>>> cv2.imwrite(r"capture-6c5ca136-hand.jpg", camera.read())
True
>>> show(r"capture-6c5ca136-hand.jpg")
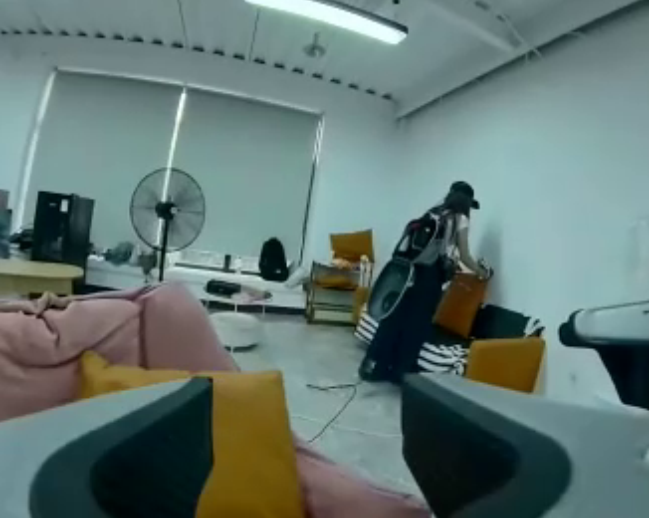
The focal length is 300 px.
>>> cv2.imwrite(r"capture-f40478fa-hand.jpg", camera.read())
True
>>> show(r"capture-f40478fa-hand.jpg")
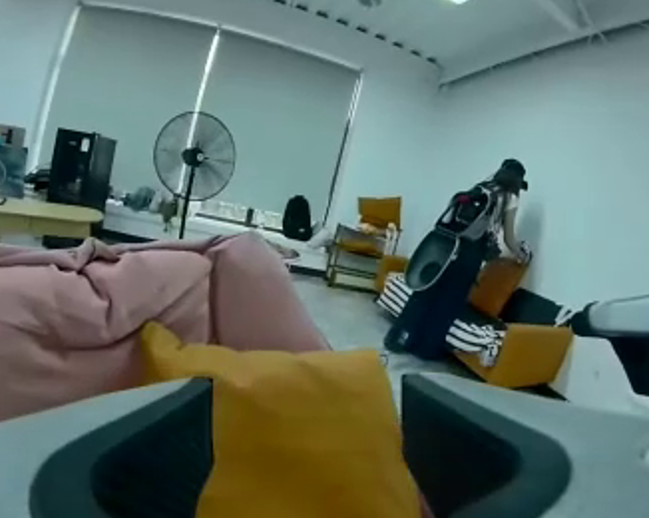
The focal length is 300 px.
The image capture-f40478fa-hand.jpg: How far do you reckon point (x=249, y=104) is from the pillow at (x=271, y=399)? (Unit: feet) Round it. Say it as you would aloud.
Eleven feet
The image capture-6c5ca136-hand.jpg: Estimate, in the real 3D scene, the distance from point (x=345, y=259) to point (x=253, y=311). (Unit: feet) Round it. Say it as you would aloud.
Four feet
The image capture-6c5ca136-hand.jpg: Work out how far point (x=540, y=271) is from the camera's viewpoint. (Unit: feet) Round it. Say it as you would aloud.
Six feet
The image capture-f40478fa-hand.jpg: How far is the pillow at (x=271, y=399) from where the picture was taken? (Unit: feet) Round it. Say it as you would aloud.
One foot
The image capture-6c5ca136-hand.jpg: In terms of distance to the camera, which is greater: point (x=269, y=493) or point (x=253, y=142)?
Point (x=253, y=142)
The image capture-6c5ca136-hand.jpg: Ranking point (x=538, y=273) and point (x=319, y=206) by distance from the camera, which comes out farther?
Point (x=319, y=206)
